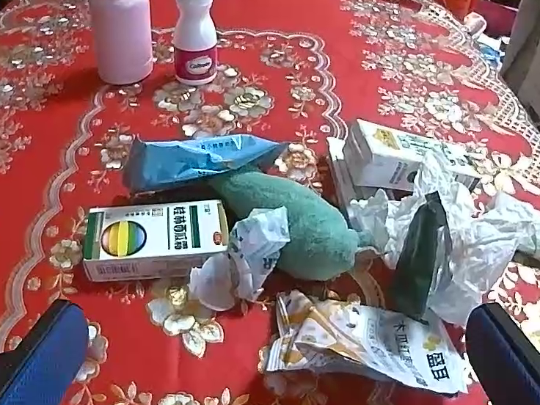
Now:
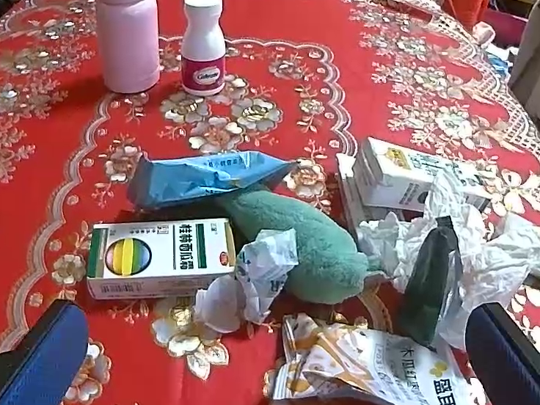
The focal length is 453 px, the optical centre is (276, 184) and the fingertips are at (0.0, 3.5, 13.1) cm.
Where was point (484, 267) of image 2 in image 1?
[473, 241]
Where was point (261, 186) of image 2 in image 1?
[253, 167]
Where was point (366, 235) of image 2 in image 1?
[356, 212]
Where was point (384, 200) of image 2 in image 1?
[374, 180]
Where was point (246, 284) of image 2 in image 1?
[239, 261]
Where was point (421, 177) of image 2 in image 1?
[410, 156]
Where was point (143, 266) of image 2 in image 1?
[138, 247]
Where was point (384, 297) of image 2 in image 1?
[376, 274]
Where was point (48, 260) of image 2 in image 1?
[46, 245]
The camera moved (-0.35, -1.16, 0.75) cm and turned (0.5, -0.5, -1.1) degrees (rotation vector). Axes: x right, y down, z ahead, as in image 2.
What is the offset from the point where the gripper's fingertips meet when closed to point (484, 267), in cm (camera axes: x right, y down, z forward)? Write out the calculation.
In image 1: (473, 241)
Lens distortion: too large to triangulate
Estimated depth ≈ 28.0 cm
Right of the camera ≈ 14.1 cm
Down from the camera ≈ 5.6 cm
From the fingertips = (right, down, depth) − fingertips = (14.1, 5.6, 28.0) − (0.0, 3.5, 13.1) = (14.1, 2.1, 14.9) cm
Between the fingers? no
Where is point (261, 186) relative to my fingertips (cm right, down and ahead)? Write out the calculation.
In image 1: (253, 167)
Lens distortion: small
Corrected for the turn = (253, 167) rotated by (-0.5, 0.5, 1.1) degrees = (257, 171)
Shift in y = 171 − 186 = -15 px
Pixels from centre = 171 − 184 = -13 px
Depth = (focal length × move down − pixels from centre × move ahead) / shift = (453 × (-1.16) − (-13) × 0.75) / (-15) = (-525.48 − (-9.75)) / (-15) = -515.73 / (-15) = 34.4 cm
Right of the camera = (x − centre x) × depth / focal length = (261 − 276) × 34.4 / 453 = -1.1 cm
Down from the camera = (y − centre y) × depth / focal length = (186 − 184) × 34.4 / 453 = 0.2 cm
From the fingertips = (right, down, depth) − fingertips = (-1.1, 0.2, 34.4) − (0.0, 3.5, 13.1) = (-1.1, -3.3, 21.3) cm
Between the fingers? no
